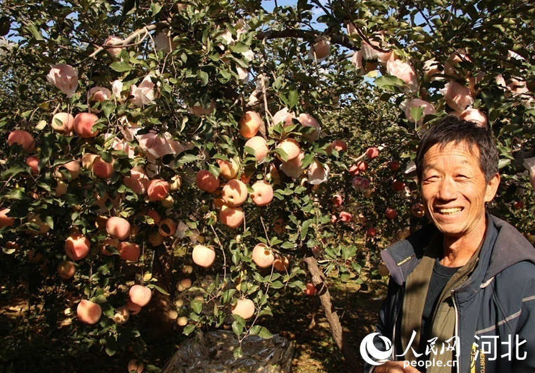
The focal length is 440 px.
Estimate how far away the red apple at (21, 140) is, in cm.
172.8
